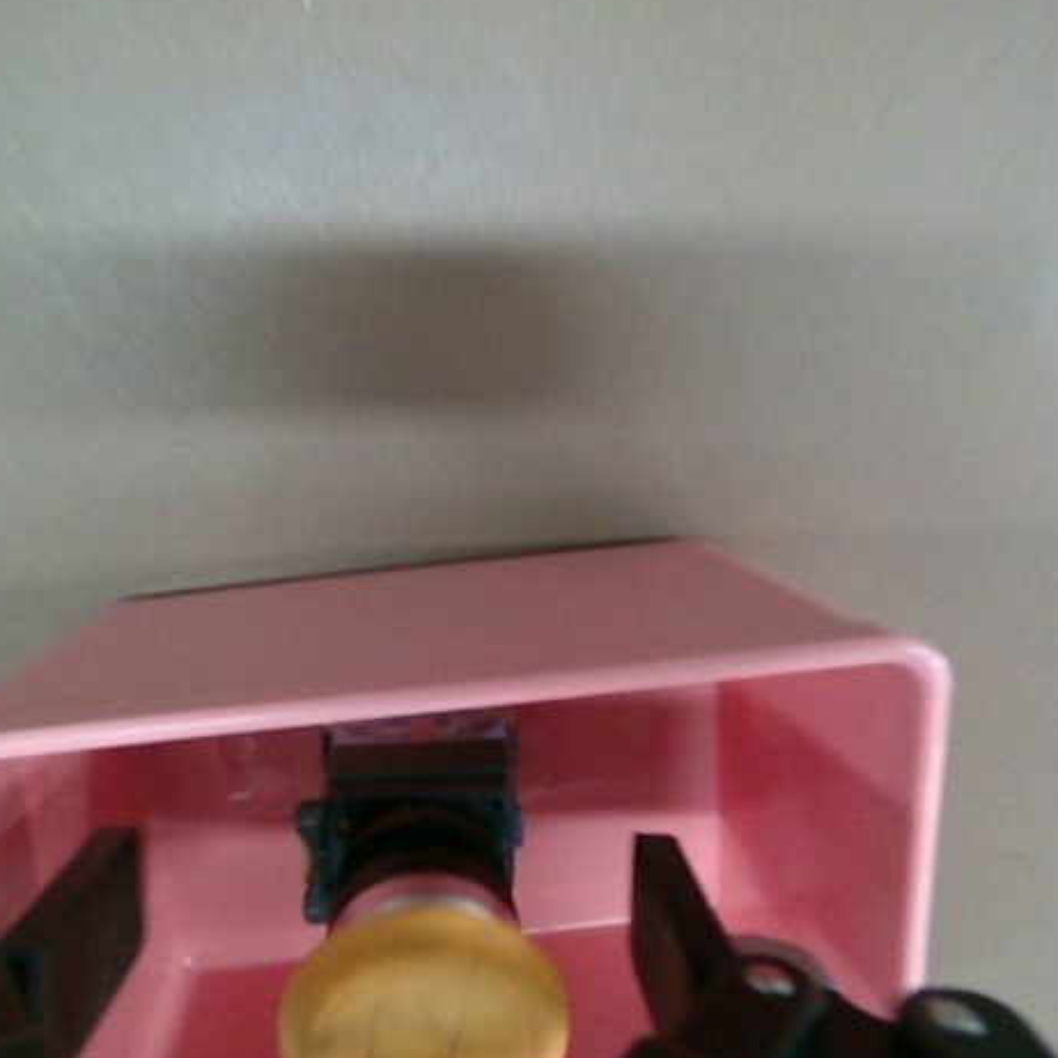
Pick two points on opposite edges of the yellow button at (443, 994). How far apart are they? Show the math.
Physical size: about 3.7 cm
Edge pixels: (285, 994), (563, 994)
Size in pixels = 563 - 285 = 278 px
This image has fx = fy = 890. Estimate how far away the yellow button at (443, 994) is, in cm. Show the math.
Depth = focal length * physical size / size in pixels = 890 * 3.7 / 278 = 11.8 cm
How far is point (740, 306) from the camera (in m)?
0.172
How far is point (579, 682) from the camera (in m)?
0.117
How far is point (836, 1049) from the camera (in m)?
0.101
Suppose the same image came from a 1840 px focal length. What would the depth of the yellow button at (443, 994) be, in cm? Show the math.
Depth = focal length * physical size / size in pixels = 1840 * 3.7 / 278 = 24.5 cm
